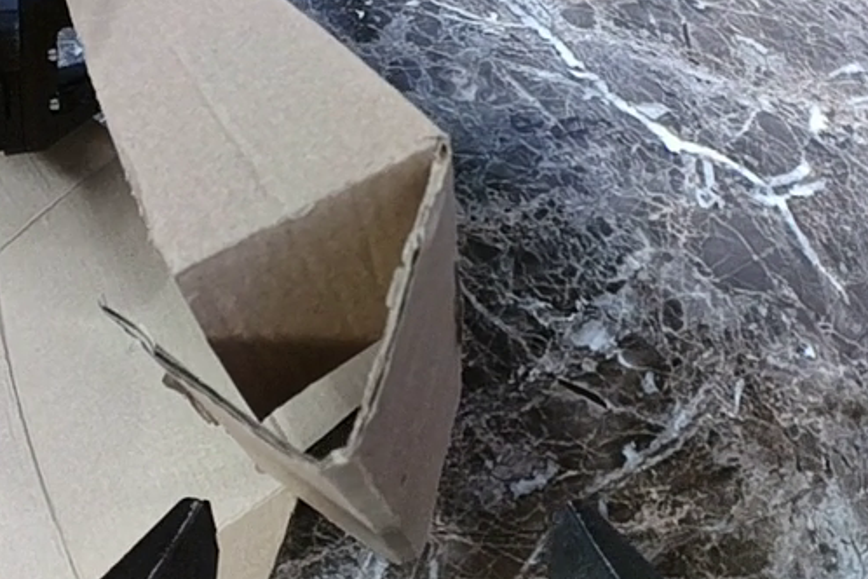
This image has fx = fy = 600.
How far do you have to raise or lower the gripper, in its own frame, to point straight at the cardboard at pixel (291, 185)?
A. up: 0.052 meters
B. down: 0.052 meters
A.
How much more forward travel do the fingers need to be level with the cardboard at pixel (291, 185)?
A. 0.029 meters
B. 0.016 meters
A.
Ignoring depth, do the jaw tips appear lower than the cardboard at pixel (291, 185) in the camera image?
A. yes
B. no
A.
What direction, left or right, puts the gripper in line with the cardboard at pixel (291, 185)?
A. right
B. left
B.
